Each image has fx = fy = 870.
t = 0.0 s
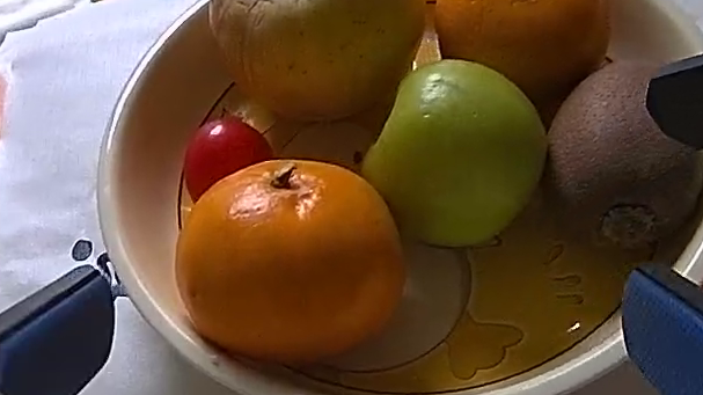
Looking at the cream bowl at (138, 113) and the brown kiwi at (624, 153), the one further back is the cream bowl.
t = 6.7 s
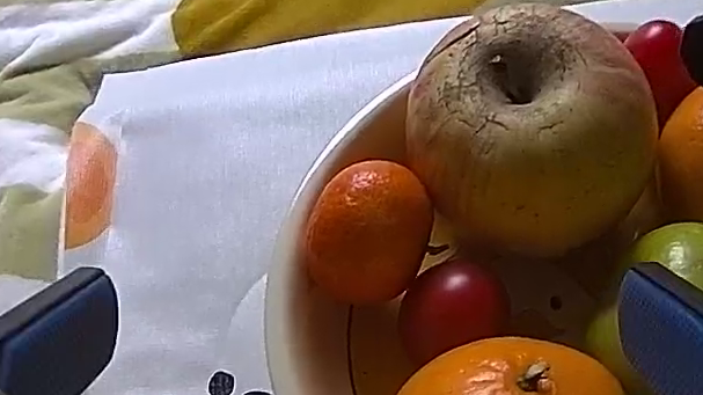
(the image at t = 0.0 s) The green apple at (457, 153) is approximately 46 mm in width.
